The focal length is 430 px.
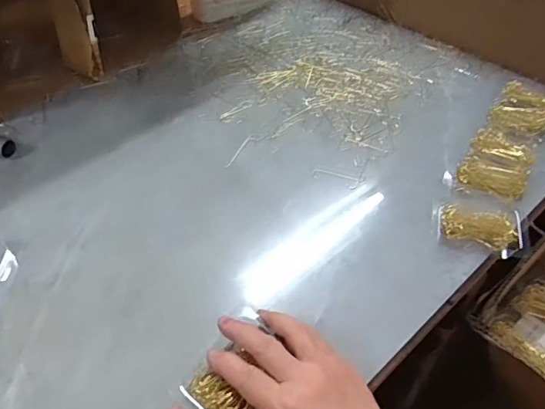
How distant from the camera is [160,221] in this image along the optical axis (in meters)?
0.454

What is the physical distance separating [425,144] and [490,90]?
166 mm

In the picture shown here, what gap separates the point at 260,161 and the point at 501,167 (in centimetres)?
28.4

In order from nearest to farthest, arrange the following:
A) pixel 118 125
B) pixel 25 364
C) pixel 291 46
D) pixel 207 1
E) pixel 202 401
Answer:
pixel 202 401 → pixel 25 364 → pixel 118 125 → pixel 291 46 → pixel 207 1

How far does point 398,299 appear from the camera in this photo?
392mm

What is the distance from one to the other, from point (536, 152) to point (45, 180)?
0.594m

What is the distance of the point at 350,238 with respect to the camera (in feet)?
1.442

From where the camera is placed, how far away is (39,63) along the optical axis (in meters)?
0.700

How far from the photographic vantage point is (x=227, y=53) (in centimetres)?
72.2

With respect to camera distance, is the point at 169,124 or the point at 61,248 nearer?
the point at 61,248

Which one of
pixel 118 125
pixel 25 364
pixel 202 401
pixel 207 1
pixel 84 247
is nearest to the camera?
pixel 202 401

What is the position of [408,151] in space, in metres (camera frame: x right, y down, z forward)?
(0.171, -0.066, 0.538)

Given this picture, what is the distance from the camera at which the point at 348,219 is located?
46.1 centimetres

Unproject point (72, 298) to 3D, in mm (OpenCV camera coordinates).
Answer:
(-186, 87, 400)

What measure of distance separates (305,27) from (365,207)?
46.9cm

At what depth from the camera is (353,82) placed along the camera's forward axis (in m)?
0.652

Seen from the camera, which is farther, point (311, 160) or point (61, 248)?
point (311, 160)

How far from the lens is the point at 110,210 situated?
466mm

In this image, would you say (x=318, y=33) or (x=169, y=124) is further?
(x=318, y=33)

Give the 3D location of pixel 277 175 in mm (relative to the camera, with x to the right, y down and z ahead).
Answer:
(7, -35, 520)

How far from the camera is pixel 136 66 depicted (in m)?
0.691

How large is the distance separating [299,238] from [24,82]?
523 millimetres
